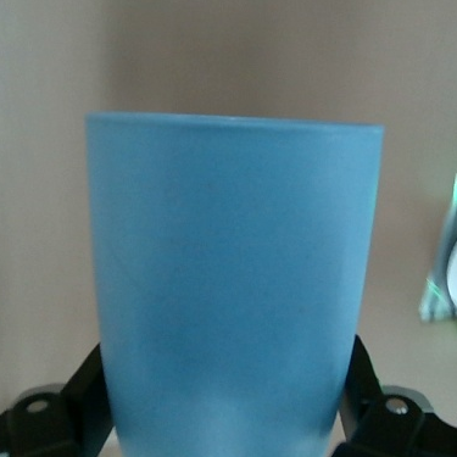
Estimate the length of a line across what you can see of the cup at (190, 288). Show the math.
Physical size ≈ 6.3 cm
Edges: (96, 285), (361, 294)
Size in the image = √((361 − 96)² + (294 − 285)²) = 265 px
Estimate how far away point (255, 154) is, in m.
0.089
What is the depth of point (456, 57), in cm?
50.2
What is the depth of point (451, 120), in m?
0.524
